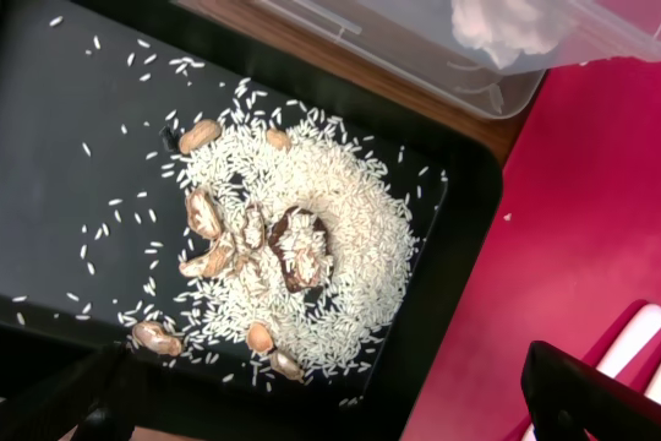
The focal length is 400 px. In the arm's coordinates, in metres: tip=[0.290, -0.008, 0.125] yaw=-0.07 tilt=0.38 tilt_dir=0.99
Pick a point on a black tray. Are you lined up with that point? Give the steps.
Black tray: at (26, 146)
Spot straight below the gripper: (291, 264)
Gap right in the image ≈ -0.126 m
Gap up in the image ≈ 0.056 m
Image right, in the arm's axes = (cos(yaw), sin(yaw)) = (cos(-0.07), sin(-0.07)) = (0.998, -0.070)
Image up, in the arm's axes = (-sin(yaw), cos(yaw)) = (0.070, 0.998)
Move = gap right × image right + gap up × image up = -0.126 × (0.998, -0.070) + 0.056 × (0.070, 0.998) = (-0.122, 0.065) m
New position = tip + move = (0.290, -0.008) + (-0.122, 0.065) = (0.168, 0.057) m
Length of the move = √((-0.122)² + 0.065²) = 0.138 m
Lined up (within 0.02 m)? 0.138 ≥ 0.02, so no
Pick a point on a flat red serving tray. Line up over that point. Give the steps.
Flat red serving tray: at (627, 210)
Spot straight below the gripper: (291, 264)
Gap right in the image ≈ 0.231 m
Gap up in the image ≈ 0.023 m
Image right, in the arm's axes = (cos(yaw), sin(yaw)) = (cos(-0.07), sin(-0.07)) = (0.998, -0.070)
Image up, in the arm's axes = (-sin(yaw), cos(yaw)) = (0.070, 0.998)
Move = gap right × image right + gap up × image up = 0.231 × (0.998, -0.070) + 0.023 × (0.070, 0.998) = (0.232, 0.007) m
New position = tip + move = (0.290, -0.008) + (0.232, 0.007) = (0.522, -0.001) m
Length of the move = √(0.232² + 0.007²) = 0.232 m
Lined up to begin with (within 0.02 m)? 0.232 ≥ 0.02, so no
